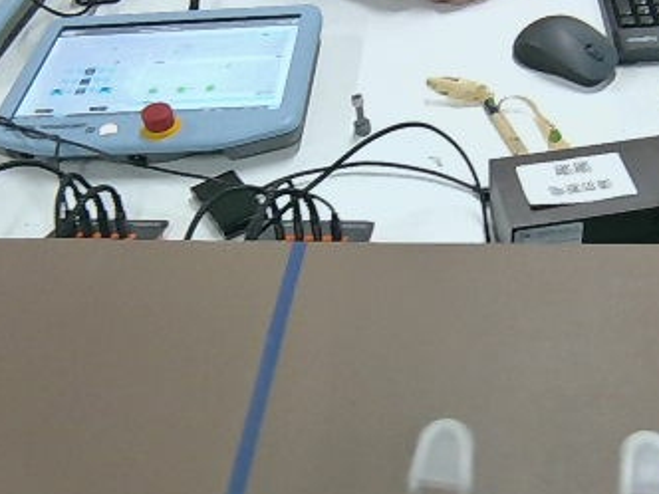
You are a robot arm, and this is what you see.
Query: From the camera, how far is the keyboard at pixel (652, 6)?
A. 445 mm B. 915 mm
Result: B.
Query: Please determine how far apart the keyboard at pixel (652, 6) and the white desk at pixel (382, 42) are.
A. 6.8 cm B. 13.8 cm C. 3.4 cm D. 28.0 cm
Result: D.
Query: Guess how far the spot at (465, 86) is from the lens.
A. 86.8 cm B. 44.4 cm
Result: A.
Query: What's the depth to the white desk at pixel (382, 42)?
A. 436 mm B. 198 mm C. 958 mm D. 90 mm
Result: C.
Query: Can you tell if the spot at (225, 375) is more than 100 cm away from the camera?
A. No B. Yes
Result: A.
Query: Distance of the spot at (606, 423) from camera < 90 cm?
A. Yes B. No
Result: A.
